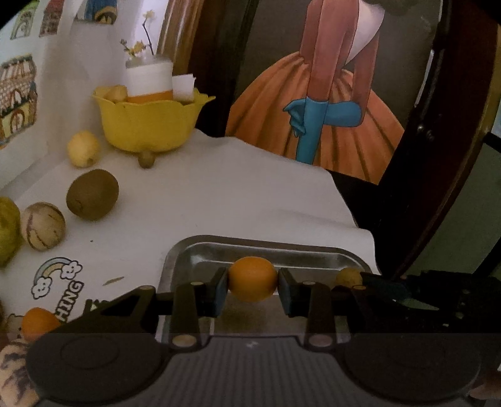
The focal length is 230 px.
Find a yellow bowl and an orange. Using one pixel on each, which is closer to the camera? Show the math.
Yellow bowl: pixel (157, 126), depth ≈ 30.3 cm
Orange: pixel (253, 277), depth ≈ 13.5 cm
Depths: 13.5 < 30.3
Closer to the camera: orange
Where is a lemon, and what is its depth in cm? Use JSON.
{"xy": [84, 149], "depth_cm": 25.9}
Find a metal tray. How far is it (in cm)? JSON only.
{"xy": [193, 259], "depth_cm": 20.3}
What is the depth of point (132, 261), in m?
0.19
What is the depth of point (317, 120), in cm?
66.4
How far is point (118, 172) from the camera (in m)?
0.29
